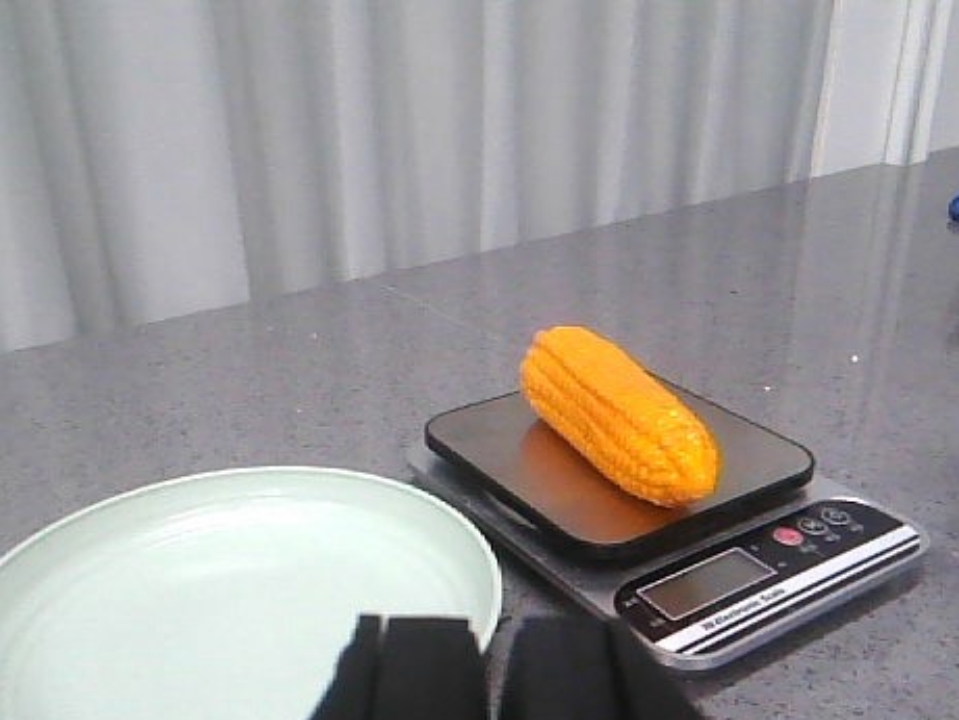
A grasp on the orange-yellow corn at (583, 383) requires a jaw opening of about 4 centimetres.
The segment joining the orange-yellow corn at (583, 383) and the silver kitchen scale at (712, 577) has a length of 10 centimetres.
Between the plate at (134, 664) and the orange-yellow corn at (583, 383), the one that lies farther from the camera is the orange-yellow corn.
